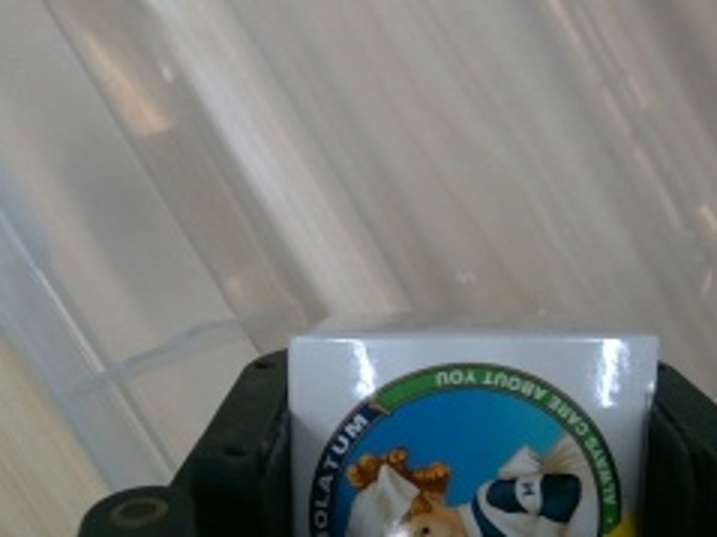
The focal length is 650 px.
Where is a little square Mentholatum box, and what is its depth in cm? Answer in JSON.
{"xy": [472, 424], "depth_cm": 8.1}
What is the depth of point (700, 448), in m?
0.07
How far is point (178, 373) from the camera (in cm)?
20.8
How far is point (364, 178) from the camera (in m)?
0.20
